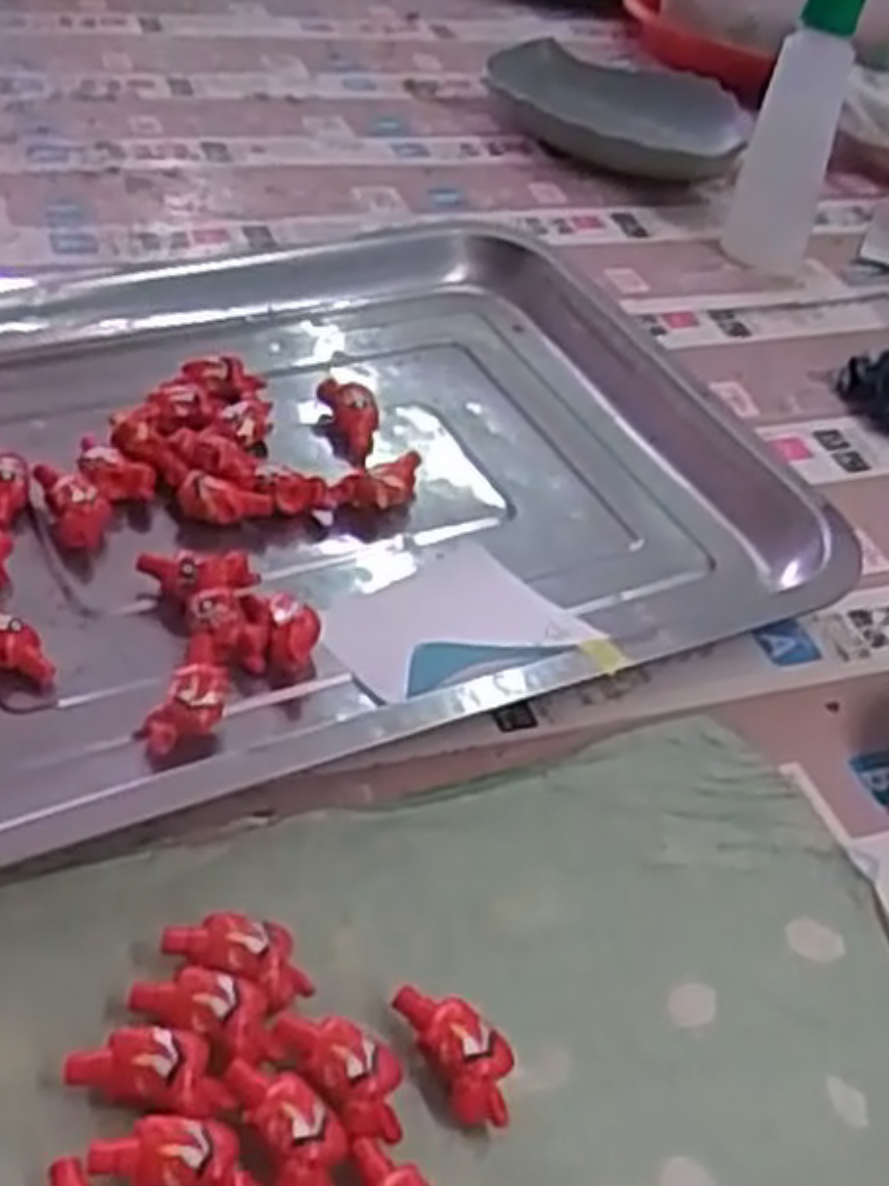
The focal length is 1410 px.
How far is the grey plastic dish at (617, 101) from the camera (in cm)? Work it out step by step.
Edge pixels: (485, 80), (745, 147)
True span: about 15.2 cm
Span in pixels = sqrt((745 - 485)^2 + (147 - 80)^2) = 268 px
Distance = focal length * true span / span in pixels = 1410 * 15.2 / 268 = 80.0 cm
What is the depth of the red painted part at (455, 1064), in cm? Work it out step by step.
Edge pixels: (413, 986), (494, 1128)
True span: about 3.9 cm
Span in pixels = sqrt((494 - 413)^2 + (1128 - 986)^2) = 163 px
Distance = focal length * true span / span in pixels = 1410 * 3.9 / 163 = 33.7 cm
